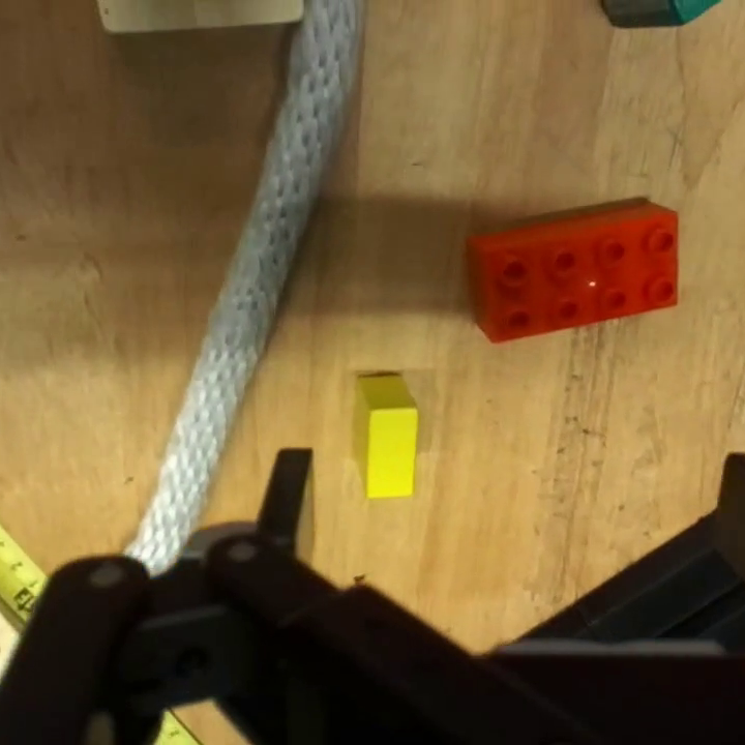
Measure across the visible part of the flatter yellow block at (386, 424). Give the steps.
True span ≈ 4.1 cm
Edge pixels: (386, 375), (386, 497)
Span in the image = 497 − 375 = 122 px
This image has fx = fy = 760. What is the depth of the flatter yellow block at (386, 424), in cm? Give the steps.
Depth = focal length × true span ÷ span in the image = 760 × 4.1 ÷ 122 = 25.5 cm
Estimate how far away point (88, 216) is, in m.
0.228
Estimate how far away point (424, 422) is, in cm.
27.4
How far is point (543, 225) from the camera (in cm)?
25.0
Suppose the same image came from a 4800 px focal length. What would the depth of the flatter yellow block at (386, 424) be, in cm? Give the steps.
Depth = focal length × true span ÷ span in the image = 4800 × 4.1 ÷ 122 = 161.3 cm
